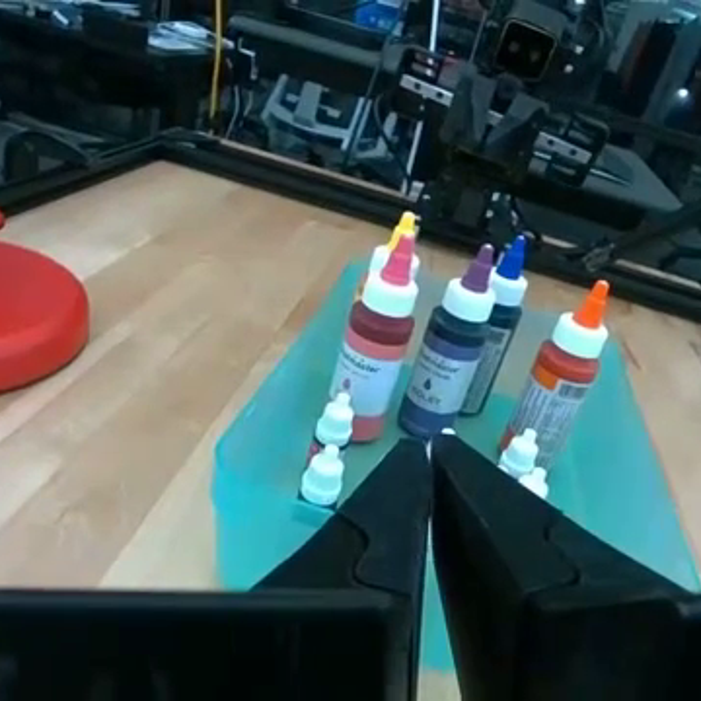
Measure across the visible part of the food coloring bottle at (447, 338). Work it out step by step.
Actual size ≈ 3.2 cm
Edge pixels: (427, 332), (481, 350)
Size in pixels = √((481 - 427)² + (350 - 332)²) = 57 px
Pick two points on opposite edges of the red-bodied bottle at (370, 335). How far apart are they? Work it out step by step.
Actual size ≈ 3.2 cm
Edge pixels: (347, 329), (405, 346)
Size in pixels = √((405 - 347)² + (346 - 329)²) = 60 px
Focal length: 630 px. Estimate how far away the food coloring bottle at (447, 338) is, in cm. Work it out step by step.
Depth = focal length · actual size / size in pixels = 630 · 3.2 / 57 = 35.4 cm
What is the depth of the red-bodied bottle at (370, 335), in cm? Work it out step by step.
Depth = focal length · actual size / size in pixels = 630 · 3.2 / 60 = 33.6 cm
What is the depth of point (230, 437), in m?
0.234
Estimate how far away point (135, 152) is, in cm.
69.7
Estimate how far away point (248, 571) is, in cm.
25.2
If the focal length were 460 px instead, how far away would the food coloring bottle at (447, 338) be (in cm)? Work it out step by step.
Depth = focal length · actual size / size in pixels = 460 · 3.2 / 57 = 25.8 cm
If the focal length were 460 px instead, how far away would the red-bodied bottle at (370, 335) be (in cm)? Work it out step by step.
Depth = focal length · actual size / size in pixels = 460 · 3.2 / 60 = 24.5 cm
